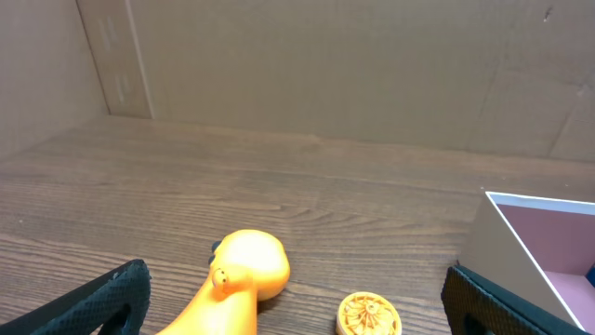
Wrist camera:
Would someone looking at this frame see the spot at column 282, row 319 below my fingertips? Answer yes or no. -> Yes
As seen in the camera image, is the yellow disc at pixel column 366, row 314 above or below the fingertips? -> Below
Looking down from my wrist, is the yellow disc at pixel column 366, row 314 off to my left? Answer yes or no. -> No
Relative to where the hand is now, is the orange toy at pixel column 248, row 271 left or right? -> Left
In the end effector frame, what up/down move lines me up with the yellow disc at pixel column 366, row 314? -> 5.7 in down
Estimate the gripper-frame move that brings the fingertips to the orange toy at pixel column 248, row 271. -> 1.5 in left, 4.0 in down and 4.1 in forward
